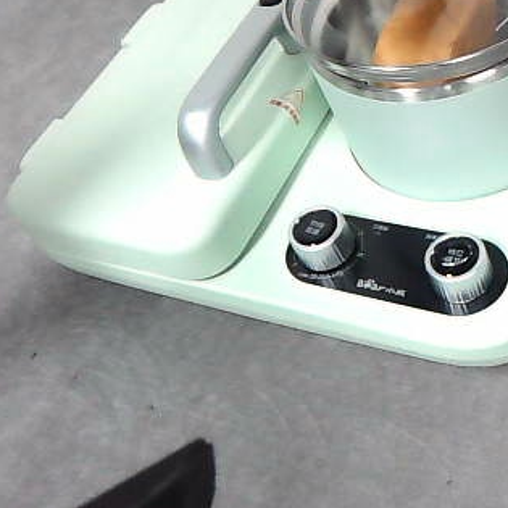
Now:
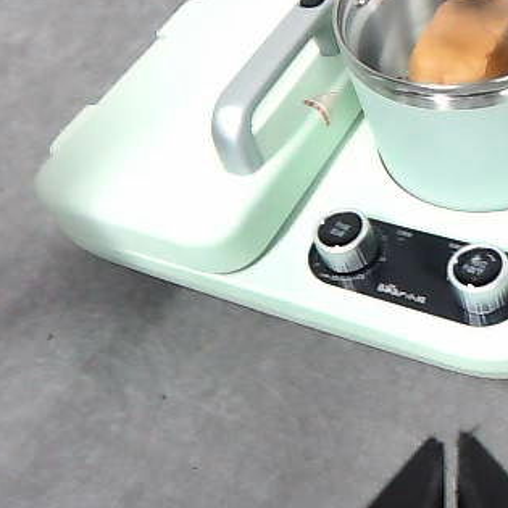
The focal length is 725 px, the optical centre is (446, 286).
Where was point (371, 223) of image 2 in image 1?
[346, 219]
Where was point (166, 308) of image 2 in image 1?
[149, 318]
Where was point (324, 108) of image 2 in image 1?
[293, 107]
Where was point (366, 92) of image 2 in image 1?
[331, 89]
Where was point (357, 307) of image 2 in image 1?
[338, 304]
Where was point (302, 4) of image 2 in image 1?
[261, 2]
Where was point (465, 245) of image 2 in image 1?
[441, 235]
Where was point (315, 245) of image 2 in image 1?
[291, 245]
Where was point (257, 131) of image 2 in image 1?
[225, 134]
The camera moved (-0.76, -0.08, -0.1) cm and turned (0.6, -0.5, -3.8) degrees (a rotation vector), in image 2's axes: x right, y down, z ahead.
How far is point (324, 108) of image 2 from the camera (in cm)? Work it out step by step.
Same point in image 1: (293, 107)
Lens distortion: small
Corrected for the turn = (293, 107) rotated by (-0.6, 0.5, 3.8) degrees = (312, 106)
Disparity in x = 312 - 324 = -12 px
Pixels from centre = 312 - 446 = -134 px
Depth = (focal length * move right - pixels from centre * move ahead) / disparity = (725 * (-0.76) - (-134) * (-0.1)) / (-12) = (-551 - 13.4) / (-12) = -564.4 / (-12) = 47.0 cm
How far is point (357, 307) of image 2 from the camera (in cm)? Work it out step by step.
Same point in image 1: (338, 304)
Lens distortion: small
Corrected for the turn = (338, 304) rotated by (-0.6, 0.5, 3.8) degrees = (343, 305)
Disparity in x = 343 - 357 = -14 px
Pixels from centre = 343 - 446 = -103 px
Depth = (focal length * move right - pixels from centre * move ahead) / disparity = (725 * (-0.76) - (-103) * (-0.1)) / (-14) = (-551 - 10.3) / (-14) = -561.3 / (-14) = 40.1 cm
